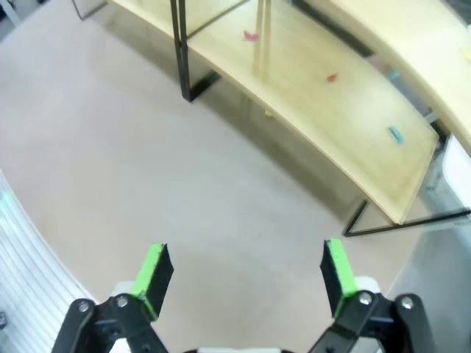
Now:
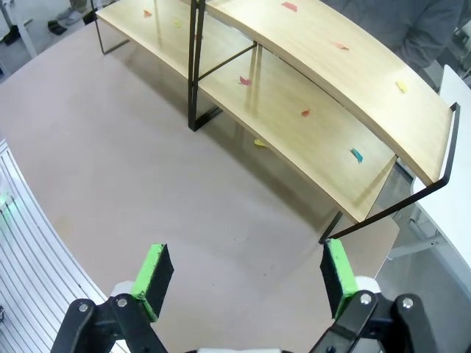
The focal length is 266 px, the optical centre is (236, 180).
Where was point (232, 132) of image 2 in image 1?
[237, 99]
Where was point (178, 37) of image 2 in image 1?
out of view
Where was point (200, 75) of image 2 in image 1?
[190, 32]
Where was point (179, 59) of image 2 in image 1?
[162, 14]
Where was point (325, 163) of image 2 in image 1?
[359, 146]
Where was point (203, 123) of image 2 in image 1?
[200, 91]
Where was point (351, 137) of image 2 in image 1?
[388, 110]
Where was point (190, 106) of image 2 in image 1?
[182, 71]
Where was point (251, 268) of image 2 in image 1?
[264, 269]
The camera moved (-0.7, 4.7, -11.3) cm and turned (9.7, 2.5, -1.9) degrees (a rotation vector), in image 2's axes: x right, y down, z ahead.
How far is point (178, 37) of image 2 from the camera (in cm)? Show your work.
Match in image 1: out of view, so can't triangulate
Depth by eye ≈ 53.4 cm
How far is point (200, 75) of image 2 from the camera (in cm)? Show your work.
Match in image 1: (190, 32)
Lens distortion: too large to triangulate
Depth by eye ≈ 49.5 cm
